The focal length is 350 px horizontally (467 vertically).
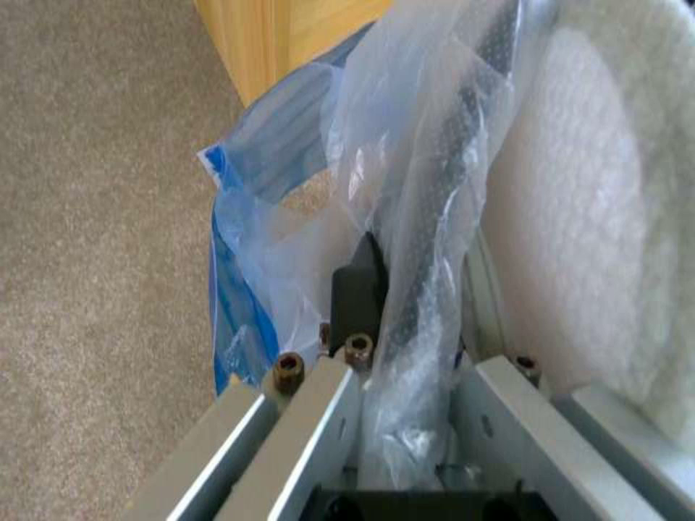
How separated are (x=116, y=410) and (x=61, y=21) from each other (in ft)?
1.219

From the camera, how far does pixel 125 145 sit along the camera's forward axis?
1.393ft

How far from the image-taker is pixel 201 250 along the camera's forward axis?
41.7 cm

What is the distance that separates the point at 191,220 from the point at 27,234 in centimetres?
17.3

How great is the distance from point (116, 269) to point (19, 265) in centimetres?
9.6

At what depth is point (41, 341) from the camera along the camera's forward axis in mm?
371

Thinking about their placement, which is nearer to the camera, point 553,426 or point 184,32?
point 553,426

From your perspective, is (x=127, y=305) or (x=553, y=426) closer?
(x=553, y=426)

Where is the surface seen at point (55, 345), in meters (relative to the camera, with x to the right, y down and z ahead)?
(-0.309, 0.065, 0.372)

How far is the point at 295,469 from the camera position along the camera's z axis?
6.5 cm

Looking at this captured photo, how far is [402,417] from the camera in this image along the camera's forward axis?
91mm

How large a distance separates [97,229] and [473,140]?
0.441m

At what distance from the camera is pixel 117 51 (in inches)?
17.53

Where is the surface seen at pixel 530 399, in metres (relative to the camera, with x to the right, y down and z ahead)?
(0.041, 0.022, 0.078)

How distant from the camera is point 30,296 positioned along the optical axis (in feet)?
1.237

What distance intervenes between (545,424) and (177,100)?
1.602ft

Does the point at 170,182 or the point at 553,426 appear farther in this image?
the point at 170,182

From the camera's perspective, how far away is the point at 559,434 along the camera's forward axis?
0.070m

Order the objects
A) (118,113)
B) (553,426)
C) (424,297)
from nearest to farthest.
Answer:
(553,426) → (424,297) → (118,113)

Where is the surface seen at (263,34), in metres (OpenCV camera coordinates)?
(-0.082, -0.171, 0.349)

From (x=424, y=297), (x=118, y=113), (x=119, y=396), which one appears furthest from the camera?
(x=118, y=113)

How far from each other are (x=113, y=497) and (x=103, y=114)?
32.9 cm

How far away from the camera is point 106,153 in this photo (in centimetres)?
41.9
